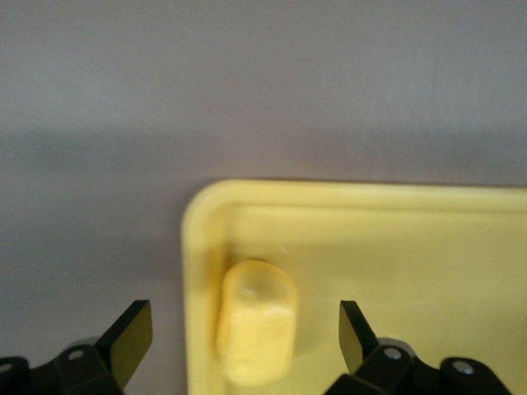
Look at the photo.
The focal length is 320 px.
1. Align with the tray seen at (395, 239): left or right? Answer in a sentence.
Relative to the gripper, the tray seen at (395, 239) is on the right.
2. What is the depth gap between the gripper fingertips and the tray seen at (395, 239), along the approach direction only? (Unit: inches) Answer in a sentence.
The approach-axis offset between the TCP and the tray seen at (395, 239) is 3.2 inches.
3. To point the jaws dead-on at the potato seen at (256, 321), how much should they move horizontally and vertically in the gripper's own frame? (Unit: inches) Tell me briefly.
Go 0.1 inches to the right and 1.0 inches down.
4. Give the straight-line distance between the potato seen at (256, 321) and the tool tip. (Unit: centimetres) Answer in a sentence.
The potato seen at (256, 321) is located 6.1 centimetres from the end effector's fingertips.
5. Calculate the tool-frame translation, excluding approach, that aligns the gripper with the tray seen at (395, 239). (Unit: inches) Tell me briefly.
Shift 4.3 inches to the right and 1.0 inches up.
